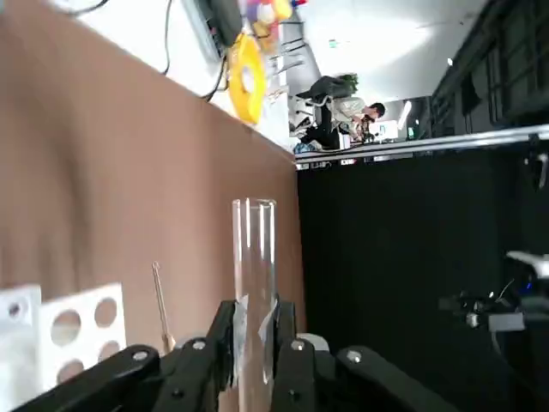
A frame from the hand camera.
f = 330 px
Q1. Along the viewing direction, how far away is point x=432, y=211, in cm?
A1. 124.3

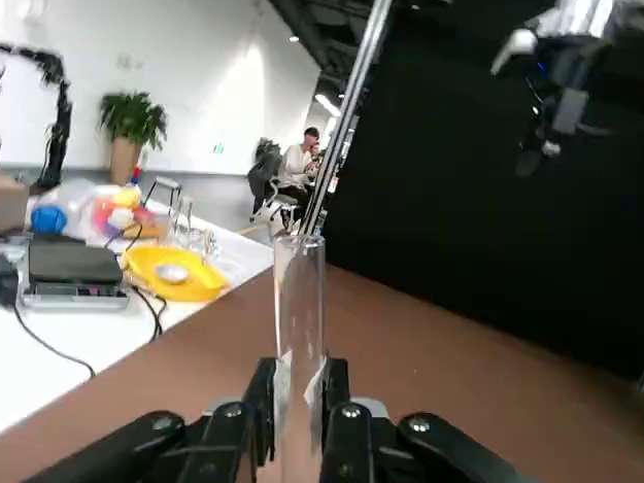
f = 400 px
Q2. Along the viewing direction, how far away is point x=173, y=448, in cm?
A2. 9.9

